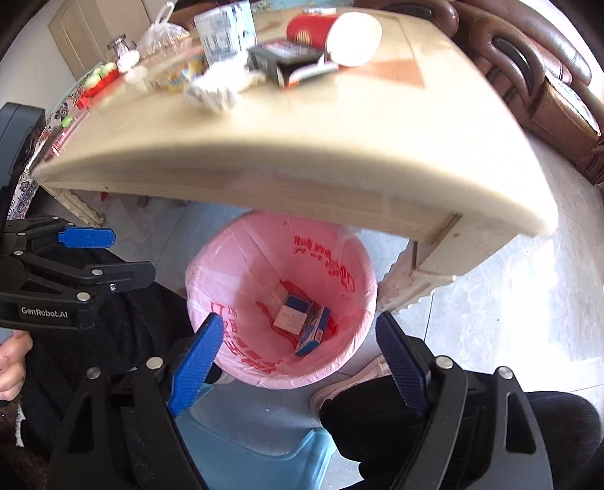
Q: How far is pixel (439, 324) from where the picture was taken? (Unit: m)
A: Pixel (439, 324) sits about 0.491 metres away.
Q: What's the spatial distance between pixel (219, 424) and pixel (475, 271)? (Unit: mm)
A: I get 798 millimetres.
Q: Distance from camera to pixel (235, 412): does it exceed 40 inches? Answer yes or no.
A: No
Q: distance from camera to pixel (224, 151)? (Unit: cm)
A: 15.6 centimetres, roughly.
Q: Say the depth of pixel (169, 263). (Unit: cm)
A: Roughly 65.0 centimetres.
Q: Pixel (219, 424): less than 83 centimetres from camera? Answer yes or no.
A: Yes
